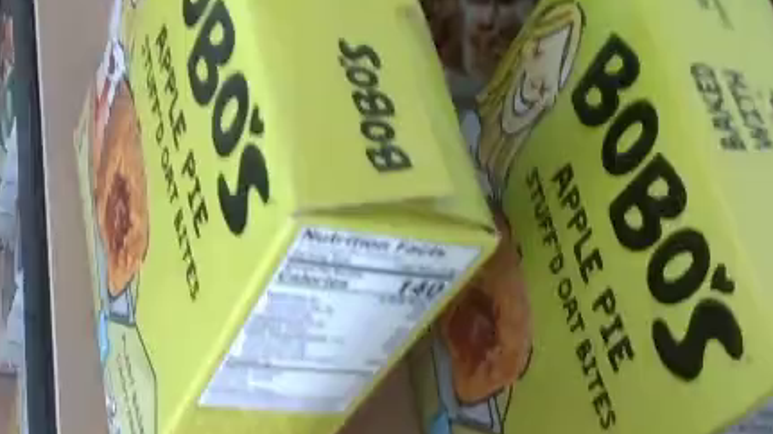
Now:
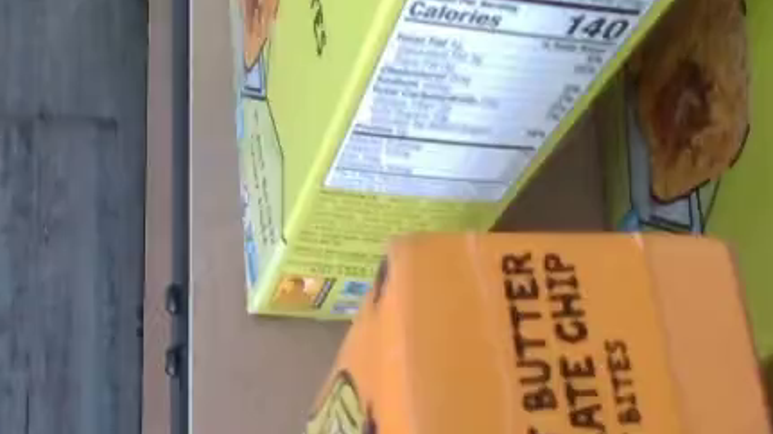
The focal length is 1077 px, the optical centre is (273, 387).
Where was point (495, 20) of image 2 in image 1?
[345, 283]
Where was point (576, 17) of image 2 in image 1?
[406, 281]
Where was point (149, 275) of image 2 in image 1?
out of view
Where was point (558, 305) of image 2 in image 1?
out of view
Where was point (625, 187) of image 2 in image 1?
[433, 391]
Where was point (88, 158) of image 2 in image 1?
out of view
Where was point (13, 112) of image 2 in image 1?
out of view
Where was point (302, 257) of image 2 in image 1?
out of view
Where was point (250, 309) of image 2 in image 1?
out of view
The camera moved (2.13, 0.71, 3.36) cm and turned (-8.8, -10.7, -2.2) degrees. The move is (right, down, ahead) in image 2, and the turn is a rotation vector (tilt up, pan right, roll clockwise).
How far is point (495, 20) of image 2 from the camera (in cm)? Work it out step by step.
Match in image 1: (345, 283)
Lens distortion: small
Corrected for the turn = (345, 283) rotated by (8.8, 10.7, 2.2) degrees = (565, 113)
Parallax in y = 113 − 20 = 93 px
Pixels from centre = 113 − 387 = -274 px
Depth = (focal length × move down − pixels from centre × move ahead) ÷ parallax = (1077 × 0.71 − (-274) × 3.36) ÷ 93 = (764.67 − (-920.64)) ÷ 93 = 1685.31 ÷ 93 = 18.1 cm
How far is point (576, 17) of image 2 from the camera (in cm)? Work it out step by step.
Match in image 1: (406, 281)
Lens distortion: small
Corrected for the turn = (406, 281) rotated by (8.8, 10.7, 2.2) degrees = (632, 111)
Parallax in y = 111 − 17 = 94 px
Pixels from centre = 111 − 387 = -276 px
Depth = (focal length × move down − pixels from centre × move ahead) ÷ parallax = (1077 × 0.71 − (-276) × 3.36) ÷ 94 = (764.67 − (-927.36)) ÷ 94 = 1692.03 ÷ 94 = 18.0 cm
